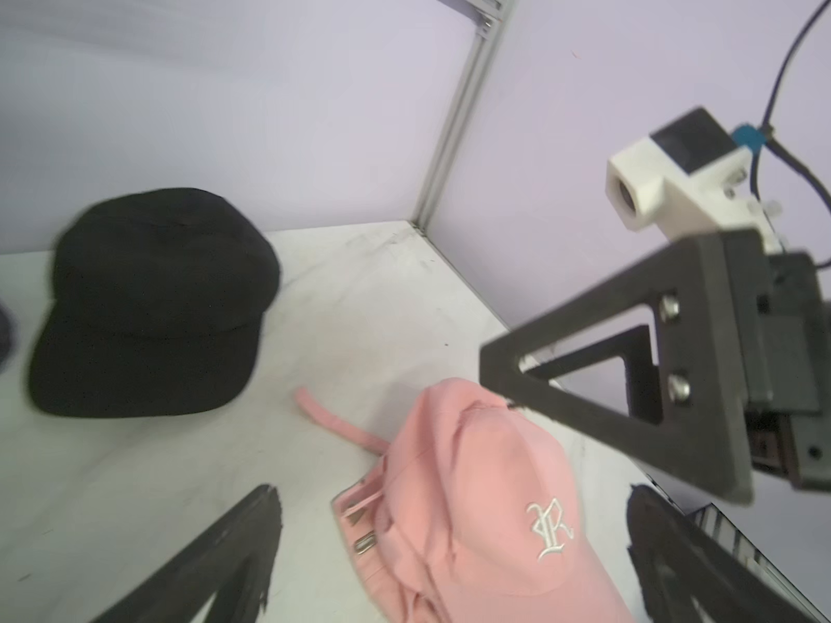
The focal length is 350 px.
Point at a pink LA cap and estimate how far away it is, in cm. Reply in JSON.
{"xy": [460, 522], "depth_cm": 28.5}
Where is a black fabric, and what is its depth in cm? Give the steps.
Position in the image: (165, 269)
Edges: (133, 416), (185, 188)
Apparent size = √((185 − 133)² + (416 − 188)²) = 234 px
Physical size ≈ 23.6 cm
Distance from the camera = focal length × physical size ÷ apparent size = 350 × 23.6 ÷ 234 = 35.3 cm
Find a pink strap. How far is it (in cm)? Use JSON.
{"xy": [325, 418], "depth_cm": 38.8}
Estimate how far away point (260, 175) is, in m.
0.51
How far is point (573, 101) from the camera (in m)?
0.55
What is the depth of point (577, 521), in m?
0.32
